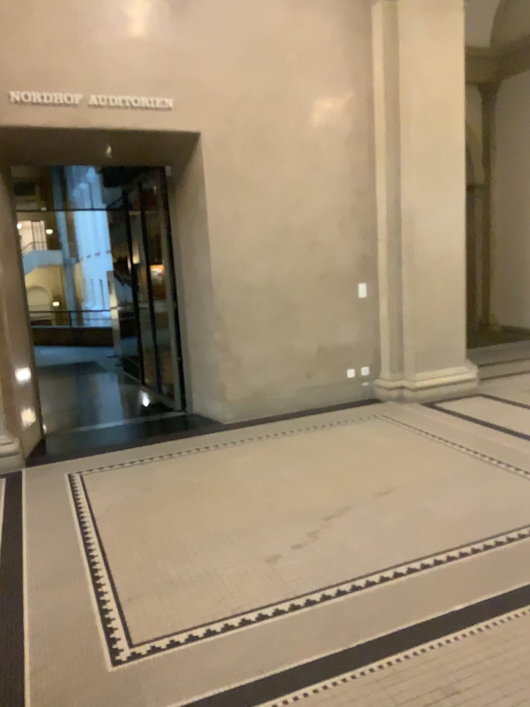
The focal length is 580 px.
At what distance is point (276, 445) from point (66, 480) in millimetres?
1679

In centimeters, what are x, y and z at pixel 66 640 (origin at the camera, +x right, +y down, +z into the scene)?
(-83, 123, 244)

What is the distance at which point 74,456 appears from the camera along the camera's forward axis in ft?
16.2

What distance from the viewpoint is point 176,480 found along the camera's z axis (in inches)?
165

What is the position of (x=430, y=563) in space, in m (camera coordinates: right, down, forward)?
(0.83, 1.08, 2.90)

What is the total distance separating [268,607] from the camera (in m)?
2.61

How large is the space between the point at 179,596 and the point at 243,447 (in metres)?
2.20

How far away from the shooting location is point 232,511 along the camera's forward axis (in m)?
3.64

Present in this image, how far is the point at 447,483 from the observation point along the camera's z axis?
3834 mm

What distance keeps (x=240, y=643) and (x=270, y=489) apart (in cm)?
161

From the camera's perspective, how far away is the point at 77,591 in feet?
9.22

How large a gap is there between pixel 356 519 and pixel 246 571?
0.82 metres

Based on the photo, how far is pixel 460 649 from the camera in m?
2.26

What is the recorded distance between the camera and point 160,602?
268 centimetres

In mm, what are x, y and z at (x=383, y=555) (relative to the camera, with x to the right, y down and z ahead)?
(617, 1077, 3002)

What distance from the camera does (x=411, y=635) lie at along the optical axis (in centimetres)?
236
